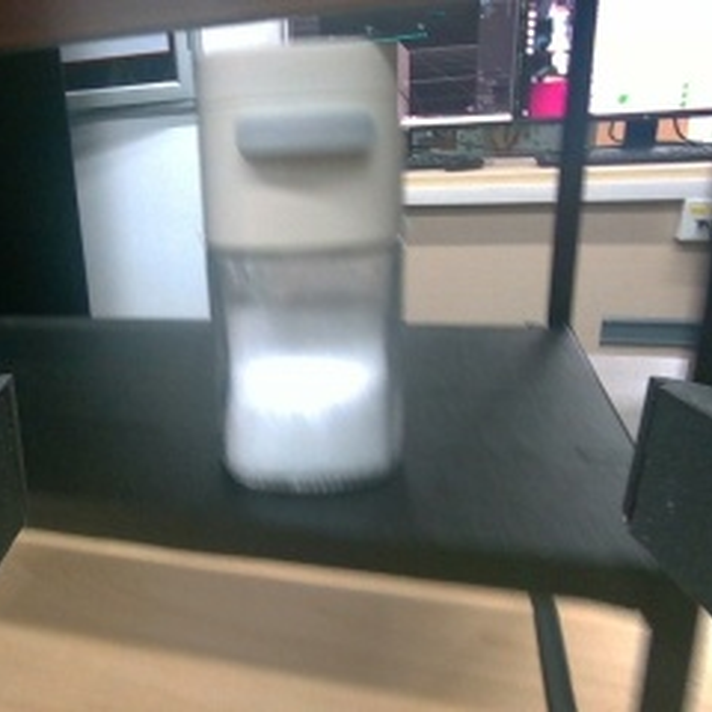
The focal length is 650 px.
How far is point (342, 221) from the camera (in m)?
0.171
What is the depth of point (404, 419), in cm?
23.4
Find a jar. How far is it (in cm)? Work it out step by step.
Pixel: (307, 268)
Edge pixels: (295, 41), (321, 491)
Size in pixels = sqrt((321 - 295)^2 + (491 - 41)^2) = 451 px
Real size: about 12.2 cm
Depth = focal length * real size / size in pixels = 650 * 12.2 / 451 = 17.6 cm
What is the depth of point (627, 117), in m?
1.687
